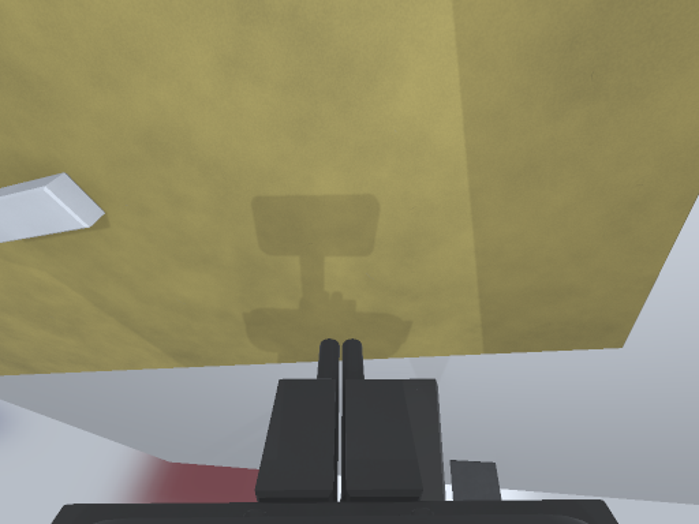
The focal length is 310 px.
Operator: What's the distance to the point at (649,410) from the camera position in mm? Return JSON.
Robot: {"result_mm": 1670}
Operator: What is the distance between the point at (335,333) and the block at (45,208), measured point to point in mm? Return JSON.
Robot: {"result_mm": 201}
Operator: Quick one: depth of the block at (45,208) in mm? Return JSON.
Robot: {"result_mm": 173}
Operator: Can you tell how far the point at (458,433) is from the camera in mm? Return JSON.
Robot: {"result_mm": 2314}
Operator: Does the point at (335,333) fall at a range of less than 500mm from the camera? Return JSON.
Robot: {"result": true}
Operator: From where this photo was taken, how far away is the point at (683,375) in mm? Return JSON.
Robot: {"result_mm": 1392}
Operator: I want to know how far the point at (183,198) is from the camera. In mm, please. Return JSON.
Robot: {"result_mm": 177}
